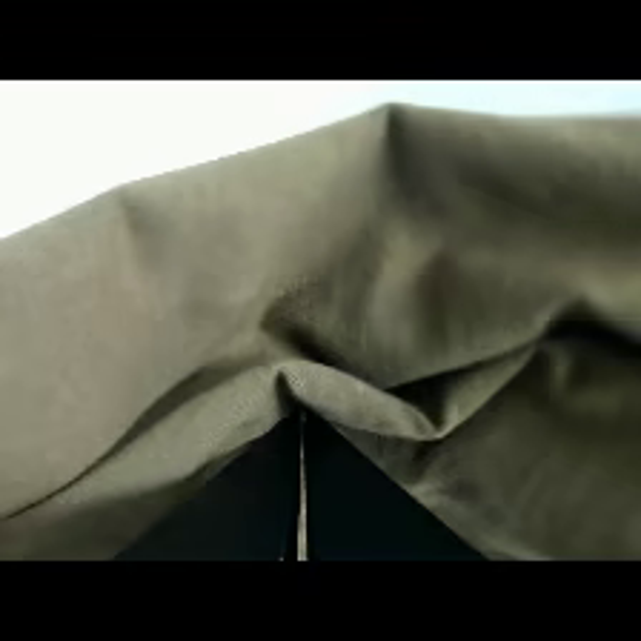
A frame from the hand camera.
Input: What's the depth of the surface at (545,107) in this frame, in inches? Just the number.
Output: 9.4
